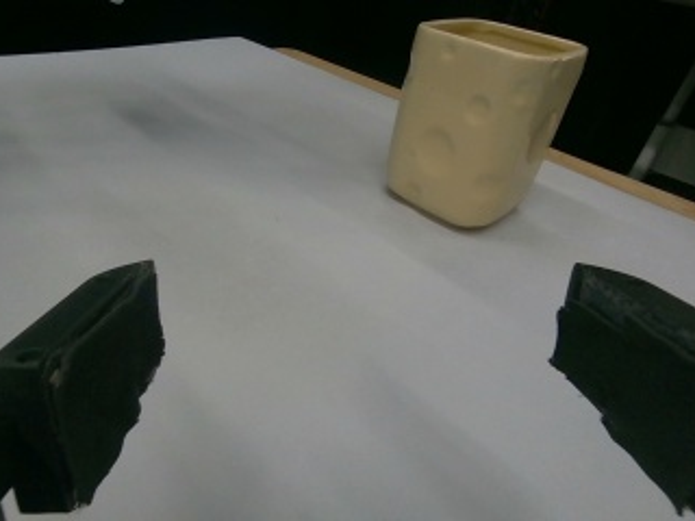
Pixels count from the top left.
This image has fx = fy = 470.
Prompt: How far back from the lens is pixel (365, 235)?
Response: 29.3 centimeters

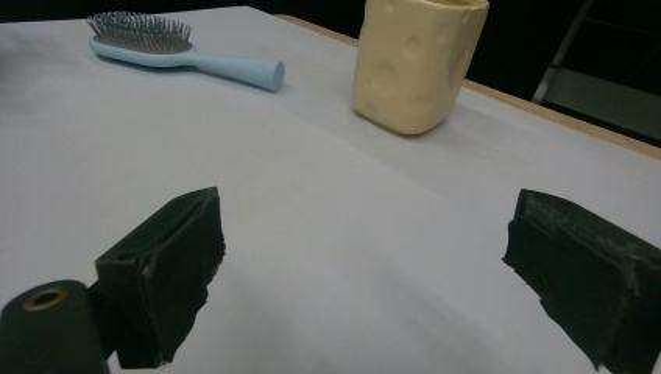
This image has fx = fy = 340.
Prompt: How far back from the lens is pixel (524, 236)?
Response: 7.9 centimeters

